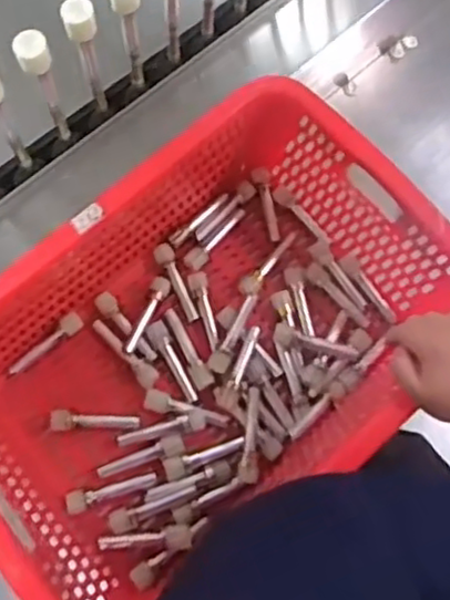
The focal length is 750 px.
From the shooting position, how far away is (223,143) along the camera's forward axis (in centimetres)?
81.5

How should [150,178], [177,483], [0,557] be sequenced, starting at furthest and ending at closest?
[177,483], [150,178], [0,557]

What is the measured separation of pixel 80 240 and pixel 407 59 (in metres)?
0.525

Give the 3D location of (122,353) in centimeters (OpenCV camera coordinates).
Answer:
(-11.5, 5.5, 86.1)

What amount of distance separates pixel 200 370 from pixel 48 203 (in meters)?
0.249

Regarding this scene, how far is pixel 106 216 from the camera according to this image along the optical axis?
2.451 ft

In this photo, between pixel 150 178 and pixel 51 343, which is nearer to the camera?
pixel 150 178

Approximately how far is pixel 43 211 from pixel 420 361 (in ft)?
1.345

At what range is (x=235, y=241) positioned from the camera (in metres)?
0.913

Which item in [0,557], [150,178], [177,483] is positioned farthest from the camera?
[177,483]

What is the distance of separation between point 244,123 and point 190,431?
0.336 m

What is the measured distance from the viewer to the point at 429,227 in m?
0.770

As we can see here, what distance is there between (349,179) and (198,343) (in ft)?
0.814

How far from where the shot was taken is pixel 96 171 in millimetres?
793

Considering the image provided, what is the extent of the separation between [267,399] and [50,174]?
1.122 ft

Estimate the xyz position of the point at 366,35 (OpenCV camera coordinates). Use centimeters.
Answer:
(18.8, -34.8, 95.4)

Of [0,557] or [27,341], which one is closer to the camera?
[0,557]

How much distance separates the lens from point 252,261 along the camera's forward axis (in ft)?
2.976

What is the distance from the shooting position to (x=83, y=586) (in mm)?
756

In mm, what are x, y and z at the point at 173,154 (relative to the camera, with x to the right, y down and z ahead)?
(-53, -149, 750)

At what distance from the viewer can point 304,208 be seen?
917 millimetres

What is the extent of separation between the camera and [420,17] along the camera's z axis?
0.960 meters
